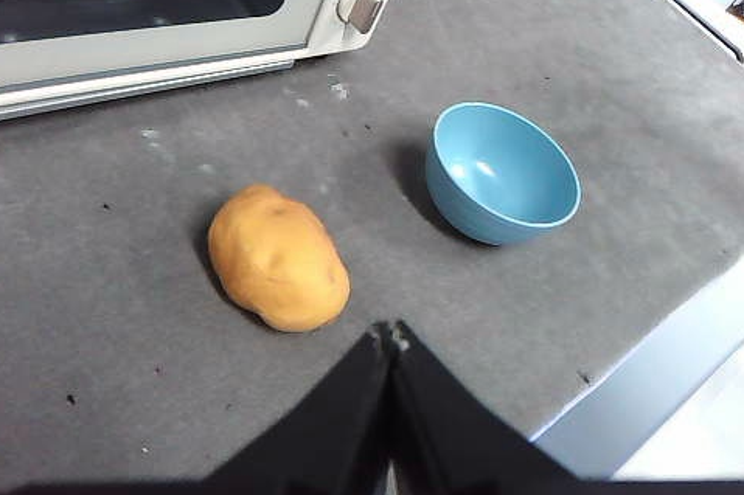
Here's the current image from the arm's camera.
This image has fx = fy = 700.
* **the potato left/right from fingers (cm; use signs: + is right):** -6
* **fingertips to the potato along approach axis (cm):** 25
